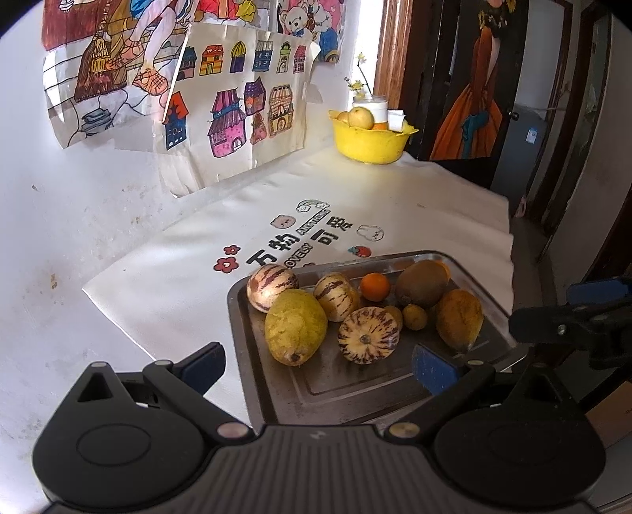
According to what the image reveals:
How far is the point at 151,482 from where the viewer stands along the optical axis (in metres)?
0.038

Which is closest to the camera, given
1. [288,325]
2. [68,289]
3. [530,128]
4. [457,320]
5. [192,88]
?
[288,325]

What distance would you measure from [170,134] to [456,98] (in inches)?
39.91

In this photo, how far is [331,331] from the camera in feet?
0.945

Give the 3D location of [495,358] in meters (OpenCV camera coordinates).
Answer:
(0.189, 0.090, 0.264)

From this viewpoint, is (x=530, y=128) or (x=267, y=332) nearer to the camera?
(x=267, y=332)

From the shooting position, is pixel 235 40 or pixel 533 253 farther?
pixel 533 253

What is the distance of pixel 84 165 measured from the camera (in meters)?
0.245

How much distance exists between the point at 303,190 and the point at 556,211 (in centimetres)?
231.1

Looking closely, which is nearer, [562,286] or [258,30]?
[258,30]

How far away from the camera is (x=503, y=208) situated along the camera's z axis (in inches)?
22.76

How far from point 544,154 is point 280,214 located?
2.513m

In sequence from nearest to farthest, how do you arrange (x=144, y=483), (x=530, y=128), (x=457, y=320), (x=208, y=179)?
(x=144, y=483)
(x=457, y=320)
(x=208, y=179)
(x=530, y=128)

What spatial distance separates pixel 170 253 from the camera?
358 millimetres

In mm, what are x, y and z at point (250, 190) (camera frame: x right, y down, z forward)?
(-124, -153, 506)

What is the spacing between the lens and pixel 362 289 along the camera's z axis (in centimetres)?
32.2

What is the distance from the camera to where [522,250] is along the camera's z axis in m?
1.575

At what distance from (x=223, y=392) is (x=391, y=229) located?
1.131 feet

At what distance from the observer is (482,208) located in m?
0.559

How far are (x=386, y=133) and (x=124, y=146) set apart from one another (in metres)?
0.499

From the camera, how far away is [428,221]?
0.485 m

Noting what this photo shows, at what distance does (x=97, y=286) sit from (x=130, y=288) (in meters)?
0.053

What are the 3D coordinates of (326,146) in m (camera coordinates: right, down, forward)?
(0.021, -0.333, 0.709)
